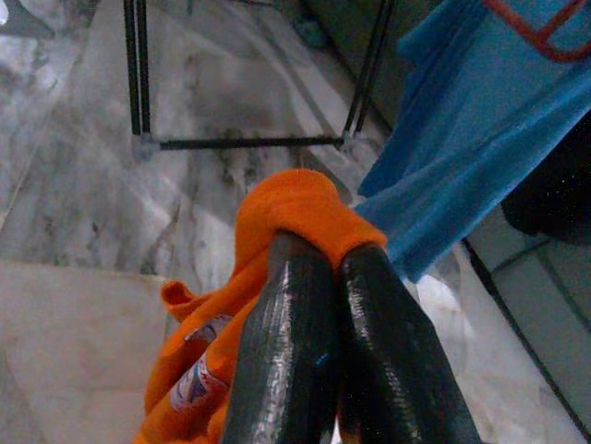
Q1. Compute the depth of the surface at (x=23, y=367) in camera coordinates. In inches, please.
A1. about 23.8 inches

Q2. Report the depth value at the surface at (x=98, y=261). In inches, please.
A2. about 28.9 inches

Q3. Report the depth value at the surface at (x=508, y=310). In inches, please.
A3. about 42.6 inches

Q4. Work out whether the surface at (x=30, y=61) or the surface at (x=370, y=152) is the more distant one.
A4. the surface at (x=370, y=152)

